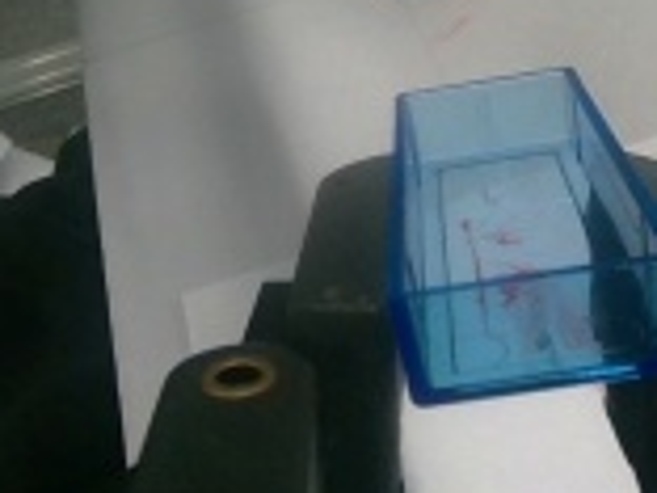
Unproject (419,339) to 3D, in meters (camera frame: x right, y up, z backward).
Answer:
(0.008, -0.008, -0.077)

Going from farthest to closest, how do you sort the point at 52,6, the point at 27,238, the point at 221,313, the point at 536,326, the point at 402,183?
the point at 52,6, the point at 27,238, the point at 221,313, the point at 402,183, the point at 536,326

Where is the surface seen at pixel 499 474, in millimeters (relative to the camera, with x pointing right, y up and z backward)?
(37, -49, -198)

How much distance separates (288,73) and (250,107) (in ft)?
0.055

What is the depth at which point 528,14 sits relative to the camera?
28.0 centimetres

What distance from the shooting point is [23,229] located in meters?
0.351

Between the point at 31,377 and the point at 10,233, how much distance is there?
0.093m

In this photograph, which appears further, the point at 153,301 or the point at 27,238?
the point at 27,238

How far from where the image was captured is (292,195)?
0.839 ft

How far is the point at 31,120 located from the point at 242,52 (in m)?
1.037

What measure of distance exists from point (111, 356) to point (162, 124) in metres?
0.071

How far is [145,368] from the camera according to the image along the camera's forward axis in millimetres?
233

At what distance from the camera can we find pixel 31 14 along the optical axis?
1353mm

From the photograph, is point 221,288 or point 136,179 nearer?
point 221,288

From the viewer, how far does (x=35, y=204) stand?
368 mm

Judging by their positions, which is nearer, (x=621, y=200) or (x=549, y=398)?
(x=621, y=200)

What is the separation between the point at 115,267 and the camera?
0.254 metres

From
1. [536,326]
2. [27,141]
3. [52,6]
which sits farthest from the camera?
[52,6]

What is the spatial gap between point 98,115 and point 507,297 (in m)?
0.236

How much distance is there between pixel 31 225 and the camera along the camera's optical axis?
352mm

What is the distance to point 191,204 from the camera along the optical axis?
0.860ft

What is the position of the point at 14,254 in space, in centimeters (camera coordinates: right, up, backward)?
(-10.9, -0.2, -33.5)

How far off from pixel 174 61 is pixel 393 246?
0.226 meters
